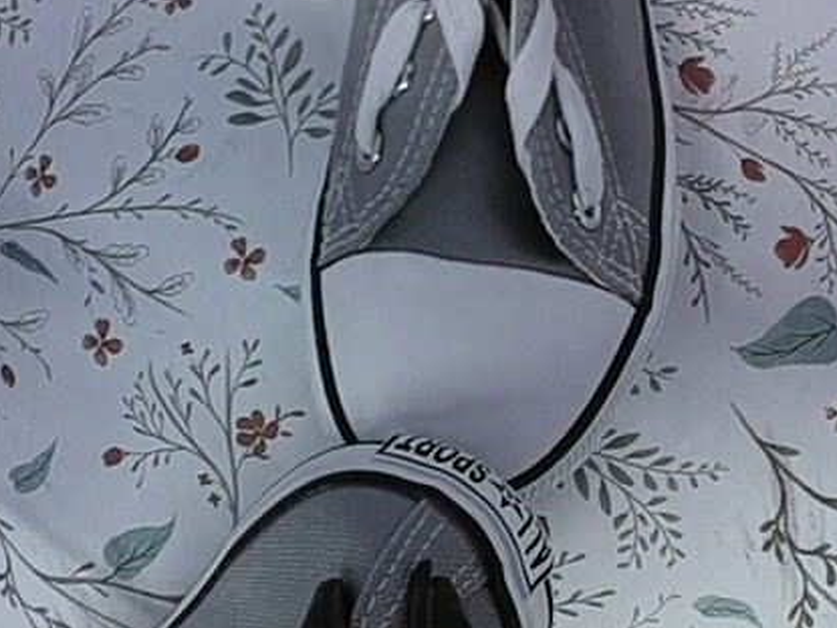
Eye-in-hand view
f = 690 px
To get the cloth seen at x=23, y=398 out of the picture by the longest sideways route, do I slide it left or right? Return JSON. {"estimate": "right"}
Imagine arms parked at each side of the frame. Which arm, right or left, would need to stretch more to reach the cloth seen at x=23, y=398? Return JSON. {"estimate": "right"}
